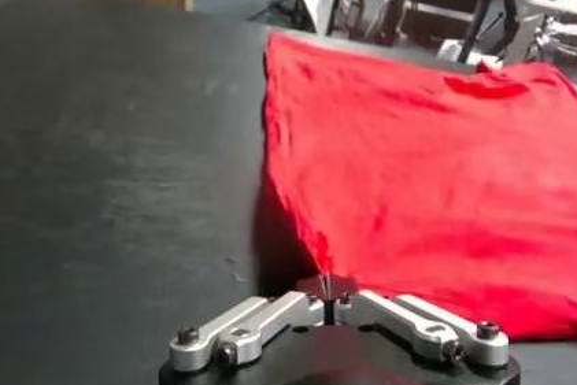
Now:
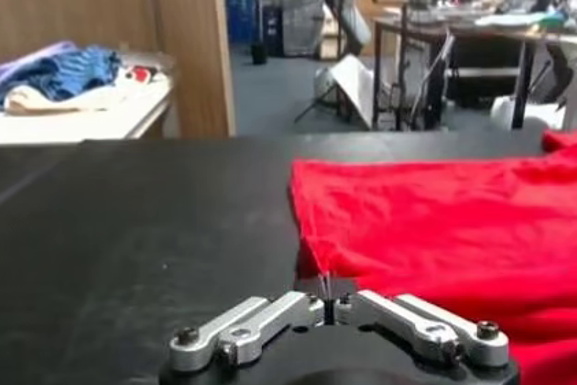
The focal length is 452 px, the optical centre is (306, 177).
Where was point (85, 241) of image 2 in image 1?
[54, 74]
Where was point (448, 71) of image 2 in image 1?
[408, 3]
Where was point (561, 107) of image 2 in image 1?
[500, 60]
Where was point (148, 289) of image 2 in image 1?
[117, 121]
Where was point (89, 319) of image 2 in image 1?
[65, 134]
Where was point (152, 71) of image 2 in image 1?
out of view
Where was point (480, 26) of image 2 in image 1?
out of view
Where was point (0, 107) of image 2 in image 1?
out of view
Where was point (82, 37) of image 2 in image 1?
out of view
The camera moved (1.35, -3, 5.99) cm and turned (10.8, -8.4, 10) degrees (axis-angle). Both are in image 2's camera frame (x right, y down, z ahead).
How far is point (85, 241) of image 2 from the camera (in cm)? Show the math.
Same point in image 1: (54, 74)
Lens distortion: small
Without the rotation = (54, 74) rotated by (-10.8, 8.4, -10) degrees = (132, 200)
Parallax in x = 132 − 85 = 47 px
Pixels from centre = 132 − 306 = -174 px
Depth = (focal length × move right − pixels from centre × move ahead) ÷ parallax = (452 × 1.35 − (-174) × 5.99) ÷ 47 = (610.2 − (-1042.26)) ÷ 47 = 1652.46 ÷ 47 = 35.2 cm
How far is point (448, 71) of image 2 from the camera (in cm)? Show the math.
Same point in image 1: (408, 3)
Lens distortion: small
Without the rotation = (408, 3) rotated by (-10.8, 8.4, -10) degrees = (448, 70)
Parallax in y = 70 − 71 = -1 px, too small to triangulate
Estimated depth ≈ 390.1 cm
